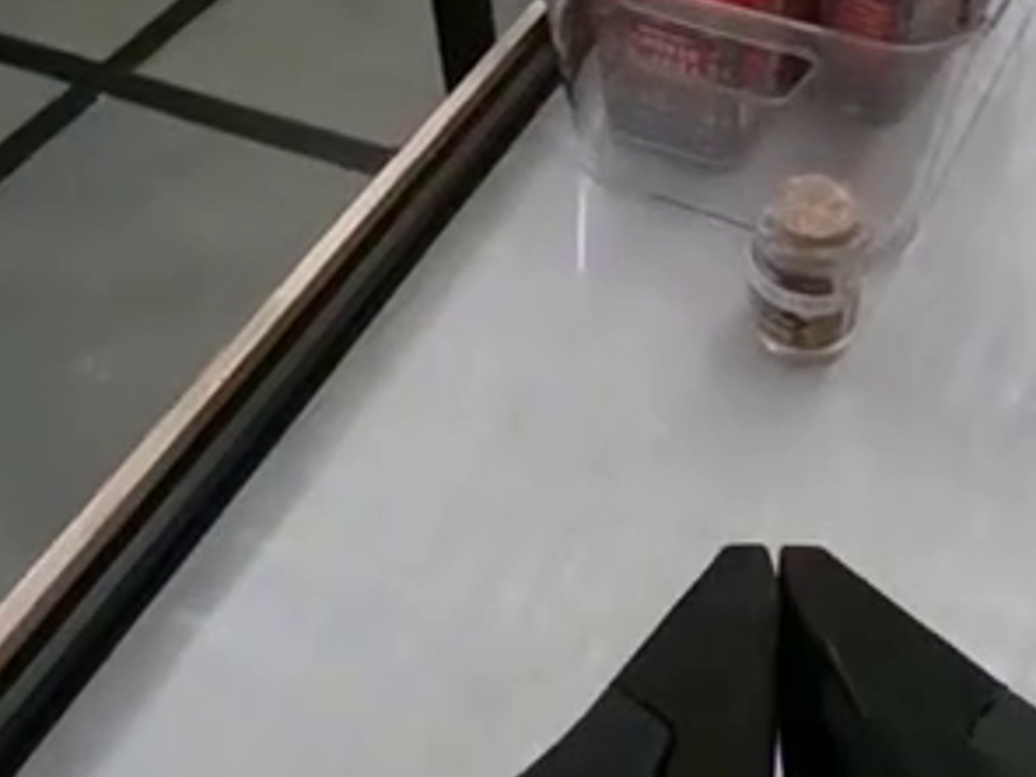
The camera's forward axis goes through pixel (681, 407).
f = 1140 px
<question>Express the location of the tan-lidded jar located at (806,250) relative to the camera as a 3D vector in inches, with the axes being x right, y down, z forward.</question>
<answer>(1.7, -2.1, 15.0)</answer>
